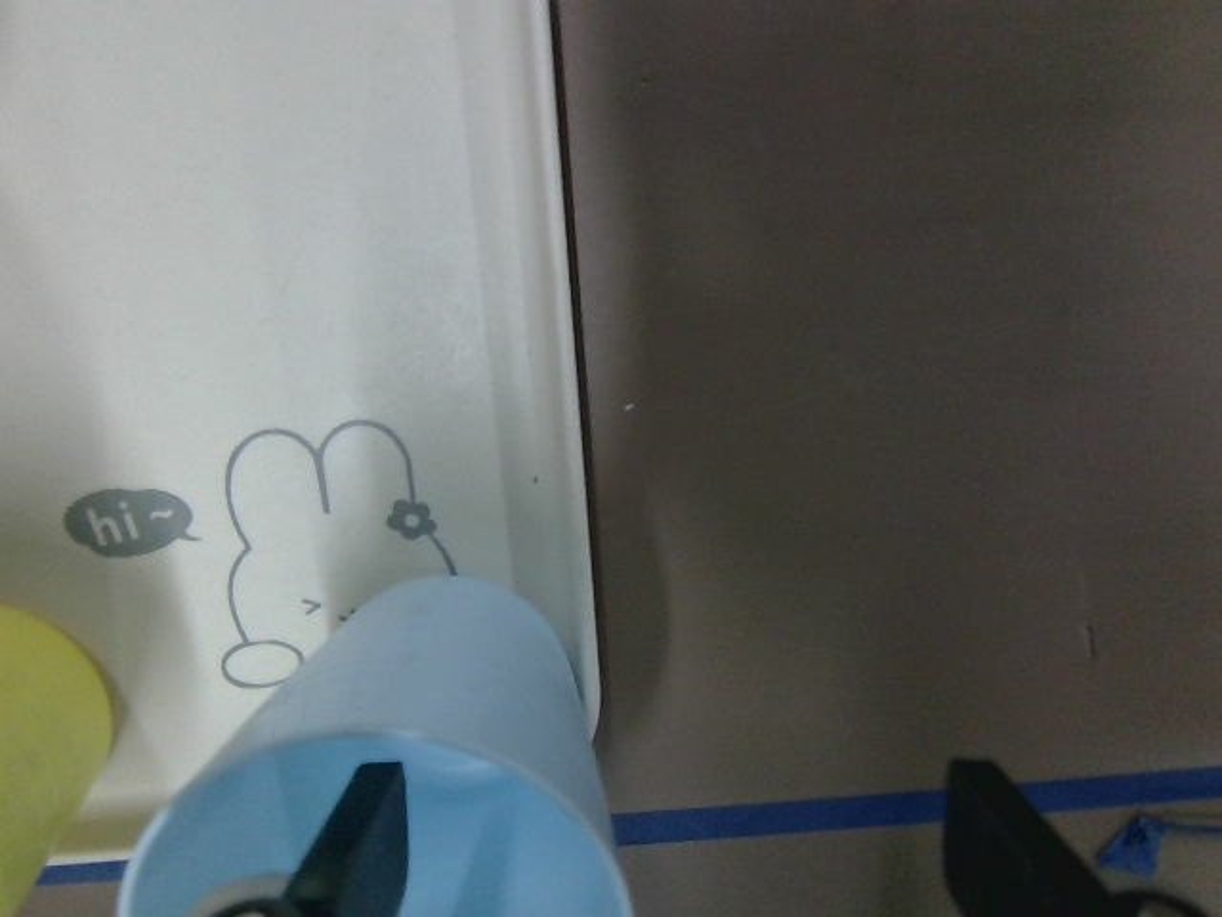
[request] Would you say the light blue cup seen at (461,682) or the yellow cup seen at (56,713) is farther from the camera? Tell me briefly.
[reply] The yellow cup sits farther back.
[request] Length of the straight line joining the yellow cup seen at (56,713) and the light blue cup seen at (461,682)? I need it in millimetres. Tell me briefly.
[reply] roughly 102 millimetres
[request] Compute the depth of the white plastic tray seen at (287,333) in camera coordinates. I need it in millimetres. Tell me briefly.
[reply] 191 millimetres.
